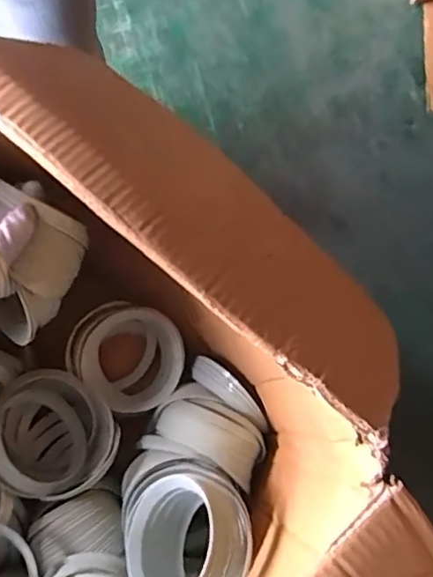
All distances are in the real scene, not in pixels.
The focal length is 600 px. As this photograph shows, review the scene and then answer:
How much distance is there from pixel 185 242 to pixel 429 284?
0.782 meters

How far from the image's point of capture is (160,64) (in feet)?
3.990

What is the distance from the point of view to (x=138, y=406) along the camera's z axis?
676 millimetres

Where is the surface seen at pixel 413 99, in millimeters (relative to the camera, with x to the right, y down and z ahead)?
(351, -342, 1230)

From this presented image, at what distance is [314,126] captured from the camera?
46.67 inches

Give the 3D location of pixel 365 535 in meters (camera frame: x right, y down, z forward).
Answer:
(0.094, 0.163, 0.398)

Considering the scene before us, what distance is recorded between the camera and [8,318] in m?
0.565

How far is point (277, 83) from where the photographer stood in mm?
1209

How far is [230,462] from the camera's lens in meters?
0.594

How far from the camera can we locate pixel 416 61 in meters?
1.238

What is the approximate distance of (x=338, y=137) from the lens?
1.183 meters

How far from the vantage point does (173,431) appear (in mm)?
616

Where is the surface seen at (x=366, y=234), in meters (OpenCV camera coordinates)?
(0.255, -0.088, 1.139)
